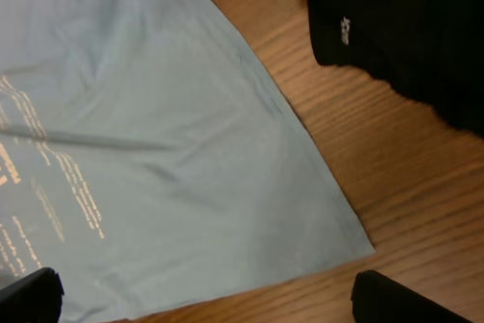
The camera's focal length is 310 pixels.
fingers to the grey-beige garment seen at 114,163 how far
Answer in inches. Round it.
Approx. 11 inches.
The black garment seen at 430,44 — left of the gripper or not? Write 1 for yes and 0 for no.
0
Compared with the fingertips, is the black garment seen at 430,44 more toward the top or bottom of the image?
Top.
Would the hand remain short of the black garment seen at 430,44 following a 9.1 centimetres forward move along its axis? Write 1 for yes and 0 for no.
1
